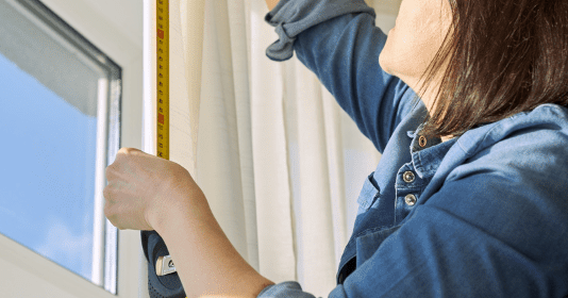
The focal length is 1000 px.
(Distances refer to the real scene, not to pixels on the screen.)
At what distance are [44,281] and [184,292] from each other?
0.71 m

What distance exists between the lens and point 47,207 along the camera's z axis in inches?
79.4

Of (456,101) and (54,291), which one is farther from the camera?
(54,291)

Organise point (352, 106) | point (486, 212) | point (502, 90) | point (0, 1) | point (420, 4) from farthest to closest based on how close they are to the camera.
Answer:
point (0, 1), point (352, 106), point (420, 4), point (502, 90), point (486, 212)

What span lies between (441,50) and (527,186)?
37cm

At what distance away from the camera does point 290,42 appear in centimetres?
170

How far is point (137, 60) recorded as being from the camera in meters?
2.37

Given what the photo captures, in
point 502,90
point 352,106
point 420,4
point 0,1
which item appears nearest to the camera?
point 502,90

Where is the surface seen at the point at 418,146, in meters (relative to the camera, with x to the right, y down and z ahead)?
(0.17, 0.00, 1.27)

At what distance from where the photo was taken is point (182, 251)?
106 centimetres

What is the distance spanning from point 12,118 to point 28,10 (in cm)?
29

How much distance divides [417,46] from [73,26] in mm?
1111

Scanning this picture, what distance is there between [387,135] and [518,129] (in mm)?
659

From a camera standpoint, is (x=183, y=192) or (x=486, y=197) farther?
(x=183, y=192)

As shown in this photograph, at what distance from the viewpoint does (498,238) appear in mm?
899

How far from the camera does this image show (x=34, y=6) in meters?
2.16

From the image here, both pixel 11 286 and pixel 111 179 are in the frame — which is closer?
pixel 111 179

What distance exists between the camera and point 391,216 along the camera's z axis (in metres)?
1.25

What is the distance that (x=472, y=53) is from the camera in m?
1.14

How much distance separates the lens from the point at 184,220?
1083mm

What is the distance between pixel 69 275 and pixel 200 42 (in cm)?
56

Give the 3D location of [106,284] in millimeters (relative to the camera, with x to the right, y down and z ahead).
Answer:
(-370, 283, 2127)

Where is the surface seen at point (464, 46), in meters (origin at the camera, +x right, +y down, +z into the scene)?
(0.21, -0.12, 1.16)
